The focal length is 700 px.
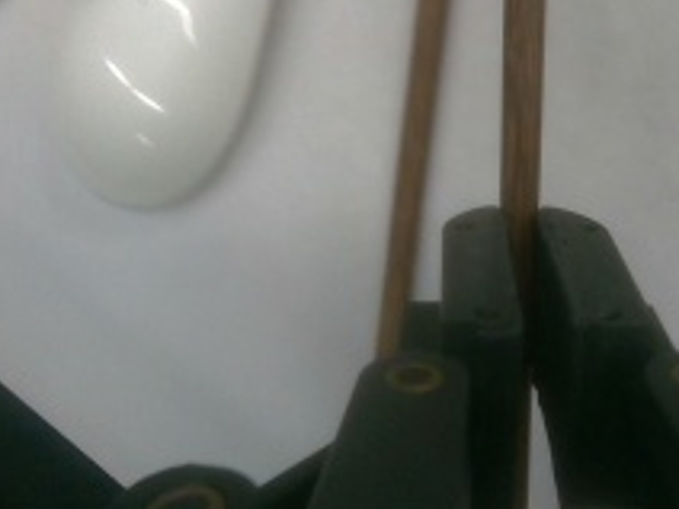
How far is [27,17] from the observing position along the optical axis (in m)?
0.16

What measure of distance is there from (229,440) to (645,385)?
0.361 feet

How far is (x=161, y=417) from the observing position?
161 mm

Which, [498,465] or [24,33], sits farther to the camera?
[24,33]

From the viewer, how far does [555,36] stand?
13.9 cm

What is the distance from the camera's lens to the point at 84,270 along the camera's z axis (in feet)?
0.53

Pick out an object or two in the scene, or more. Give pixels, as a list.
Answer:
- thin brown wooden chopstick (520,24)

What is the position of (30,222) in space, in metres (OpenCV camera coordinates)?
(-0.066, -0.007, 0.165)

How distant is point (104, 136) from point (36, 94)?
0.02m

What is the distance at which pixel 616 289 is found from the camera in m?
0.08

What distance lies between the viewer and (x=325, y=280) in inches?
5.99

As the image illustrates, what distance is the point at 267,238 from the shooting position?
15.4 cm

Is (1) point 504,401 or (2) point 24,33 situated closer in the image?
(1) point 504,401

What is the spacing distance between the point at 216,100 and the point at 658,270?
101 millimetres

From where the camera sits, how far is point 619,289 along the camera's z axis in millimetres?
76

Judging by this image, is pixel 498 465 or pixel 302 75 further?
pixel 302 75

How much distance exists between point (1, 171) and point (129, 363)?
0.05 meters

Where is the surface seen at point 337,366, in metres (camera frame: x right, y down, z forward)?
(0.000, 0.024, 0.153)
